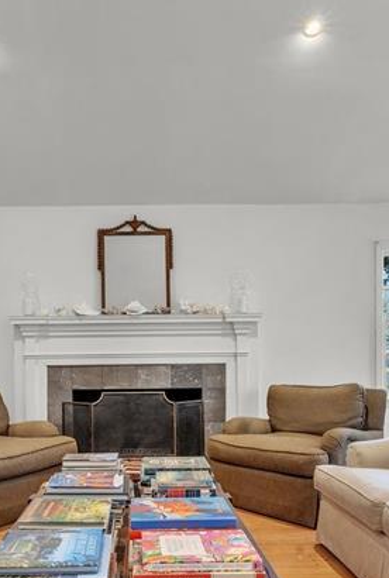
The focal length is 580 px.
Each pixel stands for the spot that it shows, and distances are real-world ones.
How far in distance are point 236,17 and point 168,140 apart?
1039mm

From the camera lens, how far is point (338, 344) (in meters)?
5.32

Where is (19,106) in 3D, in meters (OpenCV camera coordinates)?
(-1.30, -1.33, 4.33)

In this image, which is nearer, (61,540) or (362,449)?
(61,540)

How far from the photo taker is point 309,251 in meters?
5.37

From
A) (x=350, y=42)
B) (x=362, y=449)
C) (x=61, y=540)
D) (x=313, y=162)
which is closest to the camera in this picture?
(x=61, y=540)

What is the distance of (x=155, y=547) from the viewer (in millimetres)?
1423

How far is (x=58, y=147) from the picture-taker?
15.3ft

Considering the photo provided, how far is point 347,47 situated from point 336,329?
2.28 metres

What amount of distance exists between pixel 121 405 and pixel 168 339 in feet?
2.26

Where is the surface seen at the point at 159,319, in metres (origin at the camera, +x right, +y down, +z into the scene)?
(-0.30, 0.26, 4.88)

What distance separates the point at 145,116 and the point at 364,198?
210 centimetres

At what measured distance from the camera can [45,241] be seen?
5.11 meters

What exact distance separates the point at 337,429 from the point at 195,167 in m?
2.40

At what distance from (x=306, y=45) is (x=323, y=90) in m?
0.41

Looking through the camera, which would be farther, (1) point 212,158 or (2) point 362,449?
(1) point 212,158

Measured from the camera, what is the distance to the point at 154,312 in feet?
16.4

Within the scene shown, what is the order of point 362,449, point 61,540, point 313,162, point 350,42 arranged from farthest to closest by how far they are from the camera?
point 313,162 → point 350,42 → point 362,449 → point 61,540

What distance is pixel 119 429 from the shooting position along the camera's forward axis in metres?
4.78

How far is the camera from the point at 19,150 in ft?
15.2

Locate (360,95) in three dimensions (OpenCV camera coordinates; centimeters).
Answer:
(117, -137, 451)

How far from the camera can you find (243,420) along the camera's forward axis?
4.17 meters

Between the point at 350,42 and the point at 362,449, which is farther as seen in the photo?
the point at 350,42
